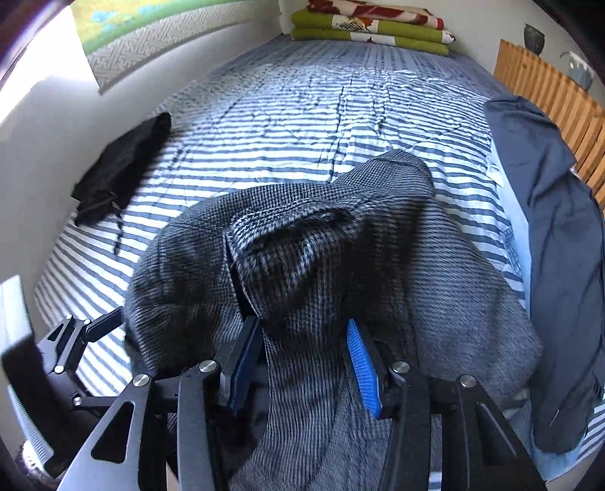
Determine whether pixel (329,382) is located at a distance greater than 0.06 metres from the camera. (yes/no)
Yes

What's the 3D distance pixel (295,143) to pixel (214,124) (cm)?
Estimated: 22.5 centimetres.

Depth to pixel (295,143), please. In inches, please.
13.4 inches.

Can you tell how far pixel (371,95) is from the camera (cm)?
40.4 centimetres, roughly.

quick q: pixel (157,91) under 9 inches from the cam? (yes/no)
No

